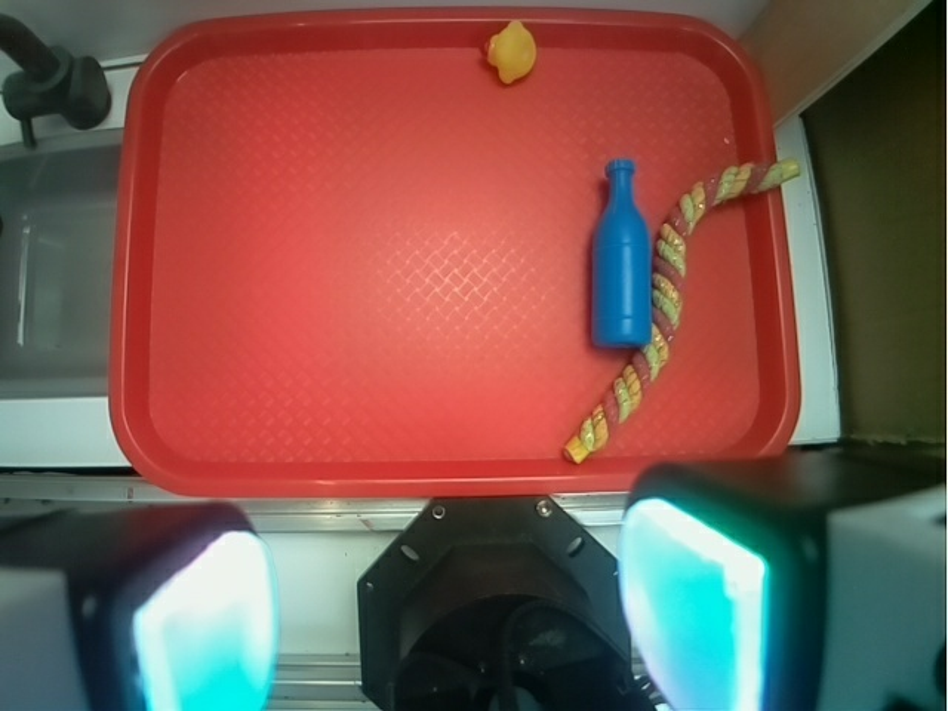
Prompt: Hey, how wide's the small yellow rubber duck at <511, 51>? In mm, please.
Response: 31 millimetres

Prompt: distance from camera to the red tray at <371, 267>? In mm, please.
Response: 292 millimetres

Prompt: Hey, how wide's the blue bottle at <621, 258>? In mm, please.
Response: 31 millimetres

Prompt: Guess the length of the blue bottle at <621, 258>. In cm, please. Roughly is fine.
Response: 11 centimetres

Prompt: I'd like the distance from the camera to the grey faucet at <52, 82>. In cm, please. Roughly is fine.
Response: 27 centimetres

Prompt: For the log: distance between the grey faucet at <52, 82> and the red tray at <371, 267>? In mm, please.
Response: 229 millimetres

